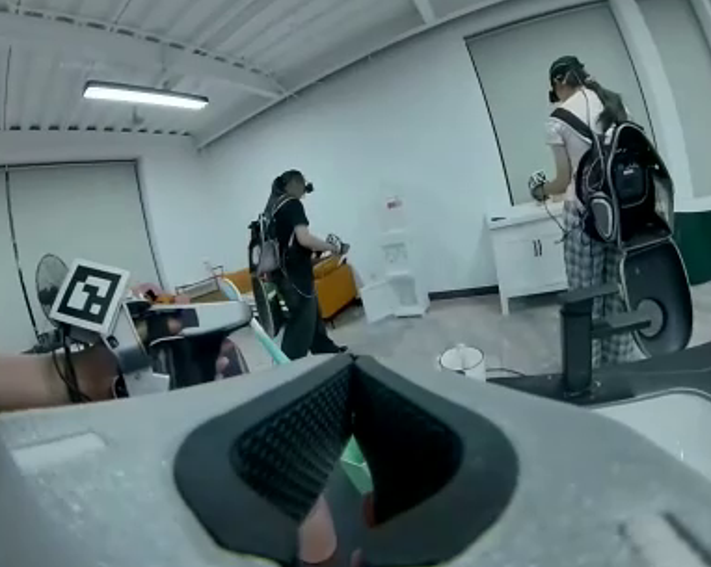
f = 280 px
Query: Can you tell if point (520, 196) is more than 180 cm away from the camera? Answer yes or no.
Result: Yes.
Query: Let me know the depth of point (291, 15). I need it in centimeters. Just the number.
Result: 161.7
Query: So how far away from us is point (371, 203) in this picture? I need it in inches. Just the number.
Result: 113.1
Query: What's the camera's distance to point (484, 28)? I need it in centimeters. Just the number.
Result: 179.5
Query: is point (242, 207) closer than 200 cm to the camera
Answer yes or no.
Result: No.
